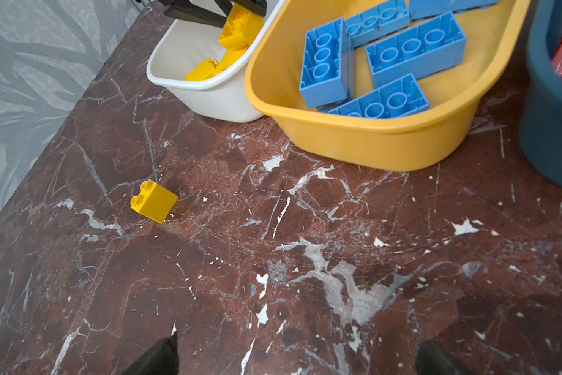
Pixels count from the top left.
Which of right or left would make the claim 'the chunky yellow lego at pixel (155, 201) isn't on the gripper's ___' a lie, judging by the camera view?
left
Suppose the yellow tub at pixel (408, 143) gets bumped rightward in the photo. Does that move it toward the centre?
no
